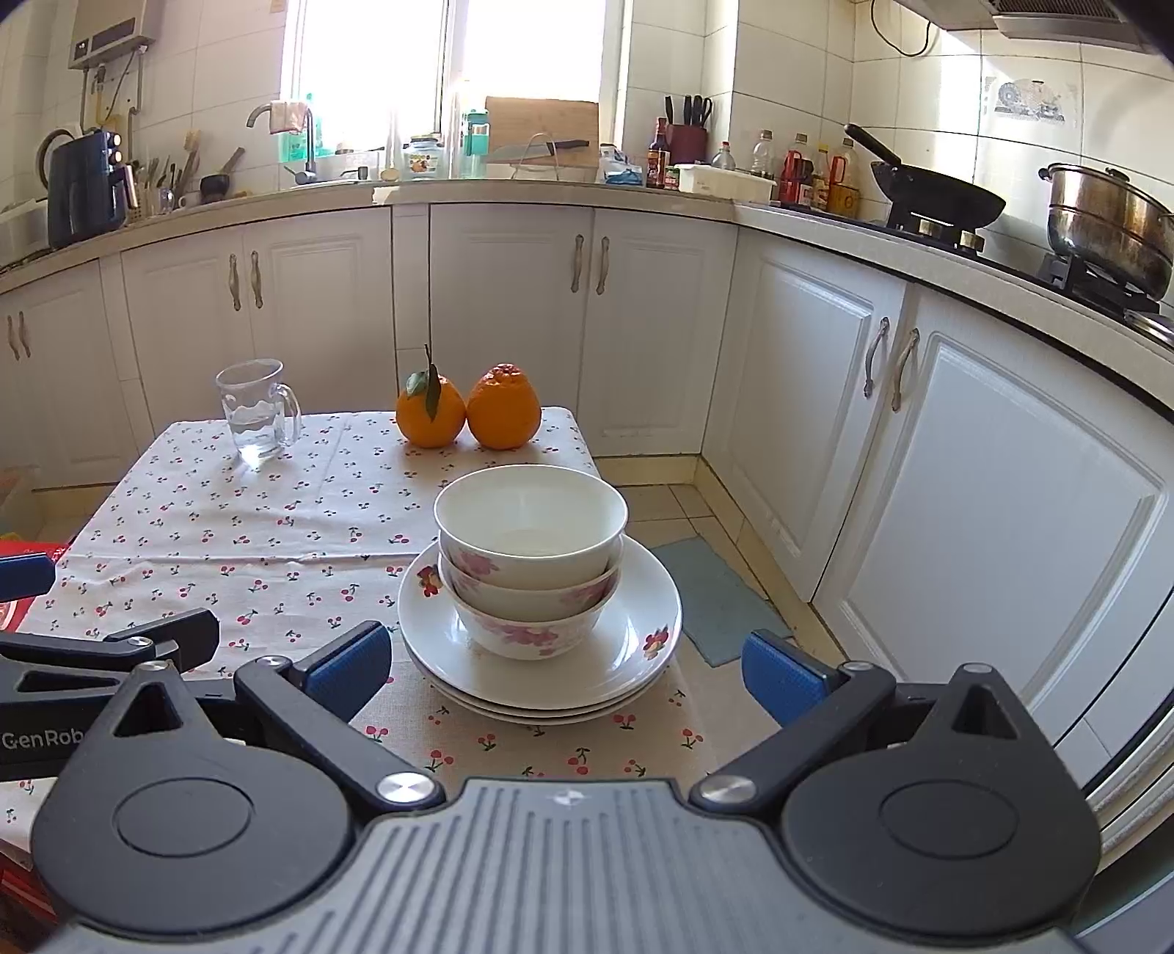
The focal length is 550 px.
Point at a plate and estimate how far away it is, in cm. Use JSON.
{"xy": [633, 637], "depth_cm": 34.8}
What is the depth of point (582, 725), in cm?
31.4
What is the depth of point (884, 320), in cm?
75.9
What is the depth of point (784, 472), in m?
1.137
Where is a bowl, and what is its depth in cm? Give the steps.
Location: (519, 525)
Opposite edges: (439, 527), (624, 527)
Size in the image = 624 - 439 = 185 px
Physical size ≈ 10.4 cm
Distance = focal length · physical size / size in the image = 550 · 10.4 / 185 = 30.9 cm
